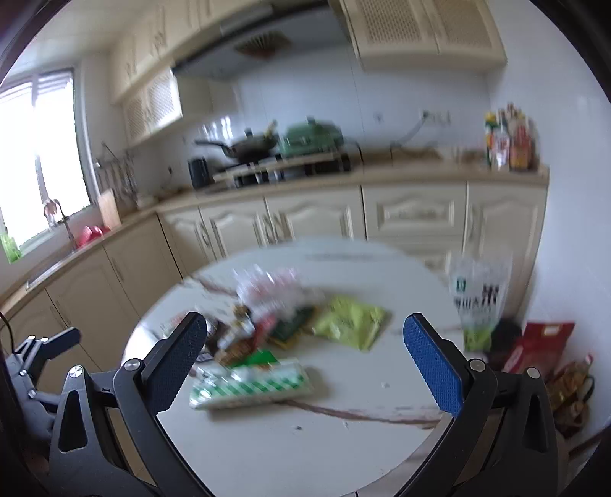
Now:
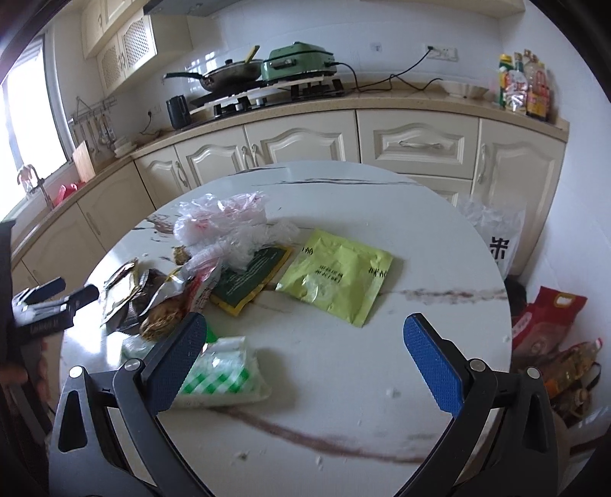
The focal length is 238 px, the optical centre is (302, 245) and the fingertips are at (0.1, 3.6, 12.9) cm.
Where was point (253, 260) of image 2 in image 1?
[295, 314]
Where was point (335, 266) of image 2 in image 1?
[348, 317]
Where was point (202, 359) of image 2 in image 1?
[269, 373]
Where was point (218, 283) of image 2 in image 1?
[274, 329]
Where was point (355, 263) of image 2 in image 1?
[361, 315]
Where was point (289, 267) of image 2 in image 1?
[319, 318]
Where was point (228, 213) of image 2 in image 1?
[277, 284]
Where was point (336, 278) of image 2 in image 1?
[350, 324]
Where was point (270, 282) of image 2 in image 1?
[306, 328]
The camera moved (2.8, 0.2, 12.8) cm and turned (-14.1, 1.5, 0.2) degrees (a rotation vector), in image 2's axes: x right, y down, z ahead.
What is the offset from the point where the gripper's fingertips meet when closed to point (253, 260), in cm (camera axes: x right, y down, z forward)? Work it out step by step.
Match in image 1: (295, 314)
Lens distortion: small
Without the rotation = (295, 314) rotated by (14.1, -1.5, -0.2) degrees = (289, 254)
Disparity in x = 289 − 253 = 36 px
Pixels from centre = 289 − 302 = -13 px
Depth = (focal length × move right − pixels from centre × move ahead) / disparity = (238 × 2.8 − (-13) × 12.8) / 36 = (666.4 − (-166.4)) / 36 = 832.8 / 36 = 23.1 cm
Right of the camera ≈ -4.9 cm
Down from the camera ≈ 1.4 cm
Offset = (right, down, depth) − fingertips = (-4.9, 1.4, 23.1) − (0.1, 3.6, 12.9) = (-5.0, -2.2, 10.2) cm
Would the fingertips close on that exact spot? no
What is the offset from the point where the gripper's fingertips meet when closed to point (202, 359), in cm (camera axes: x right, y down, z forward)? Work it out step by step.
Match in image 1: (269, 373)
Lens distortion: too large to triangulate
Estimated depth ≈ 14.5 cm
Right of the camera ≈ -7.2 cm
Down from the camera ≈ 8.2 cm
Offset = (right, down, depth) − fingertips = (-7.2, 8.2, 14.5) − (0.1, 3.6, 12.9) = (-7.3, 4.6, 1.6) cm
Would the fingertips close on that exact spot? no
